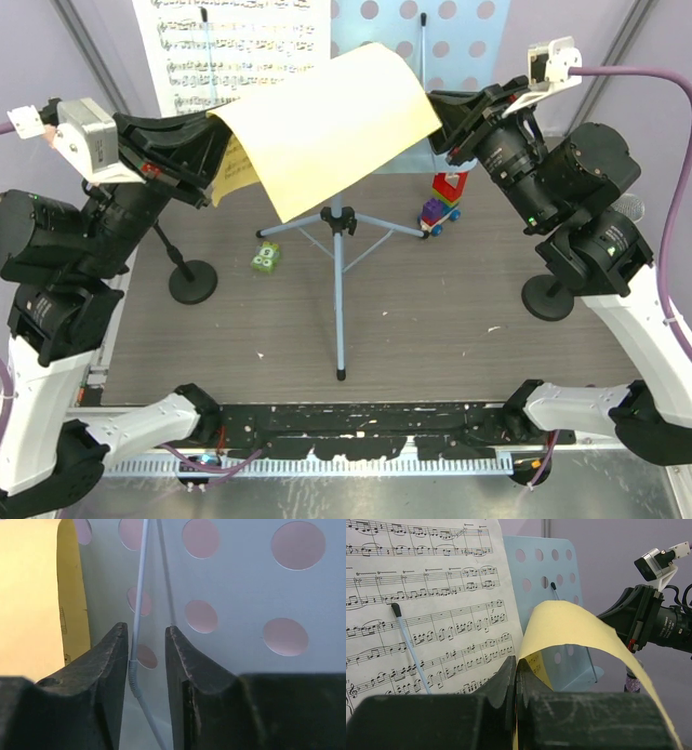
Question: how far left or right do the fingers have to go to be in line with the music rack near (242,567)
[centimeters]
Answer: Seen from the wrist camera, the music rack near (242,567) is offset from the fingertips by 4.5 cm to the right.

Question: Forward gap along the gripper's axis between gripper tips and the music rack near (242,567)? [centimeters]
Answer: Only counting the approach direction, the music rack near (242,567) is forward of the fingertip plane by 1.0 cm.

